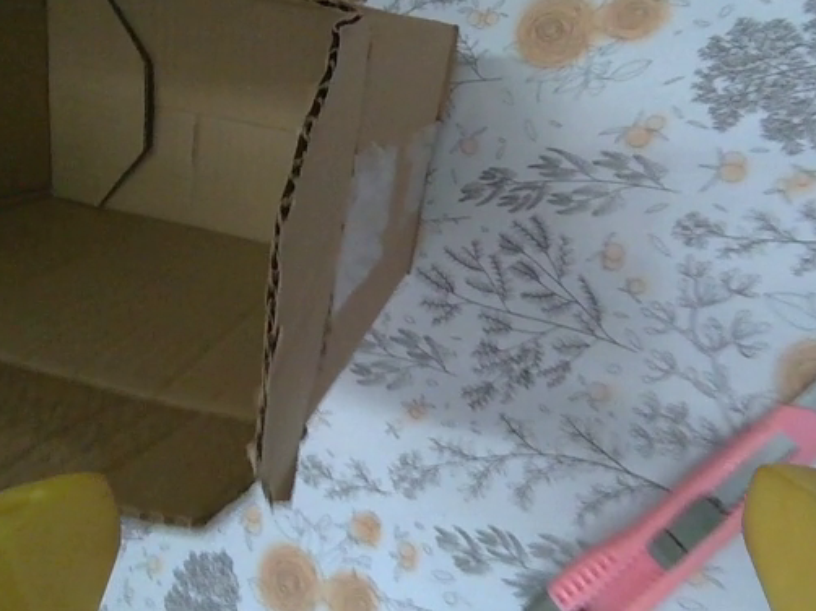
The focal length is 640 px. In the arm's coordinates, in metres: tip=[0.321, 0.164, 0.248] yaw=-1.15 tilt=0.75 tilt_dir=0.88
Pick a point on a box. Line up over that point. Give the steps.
Box: at (46, 277)
Spot straight below the gripper: (612, 429)
Error right in the image ≈ -0.219 m
Error up in the image ≈ 0.068 m
Image right, in the arm's axes = (cos(yaw), sin(yaw)) = (cos(-1.15), sin(-1.15)) = (0.408, -0.913)
Image up, in the arm's axes = (-sin(yaw), cos(yaw)) = (0.913, 0.408)
Move = error right · image right + error up · image up = -0.219 · (0.408, -0.913) + 0.068 · (0.913, 0.408) = (-0.027, 0.228) m
Target = tip + move = (0.321, 0.164) + (-0.027, 0.228) = (0.294, 0.392) m
Length of the move = √((-0.027)² + 0.228²) = 0.230 m
Lined up to begin with (within 0.02 m)? 0.230 ≥ 0.02, so no
